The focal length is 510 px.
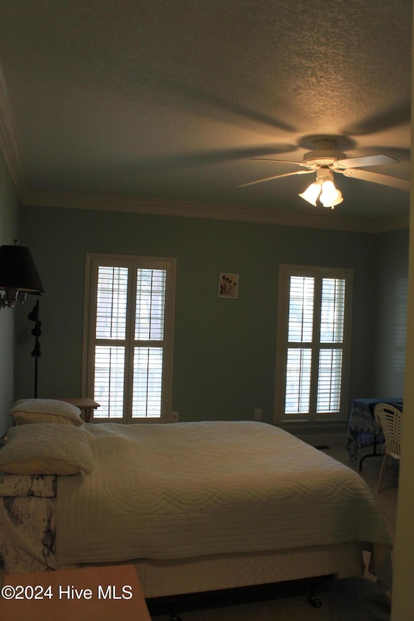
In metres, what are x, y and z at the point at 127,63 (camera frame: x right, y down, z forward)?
(-0.36, -1.12, 2.31)

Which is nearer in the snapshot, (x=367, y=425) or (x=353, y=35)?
(x=353, y=35)

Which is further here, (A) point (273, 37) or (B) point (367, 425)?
(B) point (367, 425)

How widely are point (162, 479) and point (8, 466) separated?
710 millimetres

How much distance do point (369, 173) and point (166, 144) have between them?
1.33 meters

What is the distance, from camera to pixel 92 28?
204 centimetres

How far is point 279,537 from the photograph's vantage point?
97.9 inches

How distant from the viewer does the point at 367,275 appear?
6027 millimetres

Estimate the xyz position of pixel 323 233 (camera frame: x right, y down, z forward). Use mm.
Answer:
(1336, -884, 5844)

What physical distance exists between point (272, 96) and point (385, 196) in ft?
7.69

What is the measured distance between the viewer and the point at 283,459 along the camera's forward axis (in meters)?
2.93

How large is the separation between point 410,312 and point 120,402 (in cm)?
465

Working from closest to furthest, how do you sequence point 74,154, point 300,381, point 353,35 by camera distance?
1. point 353,35
2. point 74,154
3. point 300,381

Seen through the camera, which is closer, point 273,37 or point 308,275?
point 273,37

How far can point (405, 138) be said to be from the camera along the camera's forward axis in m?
3.15

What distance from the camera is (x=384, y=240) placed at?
233 inches

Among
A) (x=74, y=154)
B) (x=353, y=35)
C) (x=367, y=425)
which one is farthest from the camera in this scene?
(x=367, y=425)

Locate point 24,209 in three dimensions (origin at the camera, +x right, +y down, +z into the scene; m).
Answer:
(-1.80, -0.99, 5.02)

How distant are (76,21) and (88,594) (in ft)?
6.76

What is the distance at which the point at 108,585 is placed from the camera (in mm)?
1666

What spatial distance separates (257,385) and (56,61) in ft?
13.3

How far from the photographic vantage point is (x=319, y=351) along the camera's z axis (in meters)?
5.83

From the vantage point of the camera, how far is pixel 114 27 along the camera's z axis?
202 cm
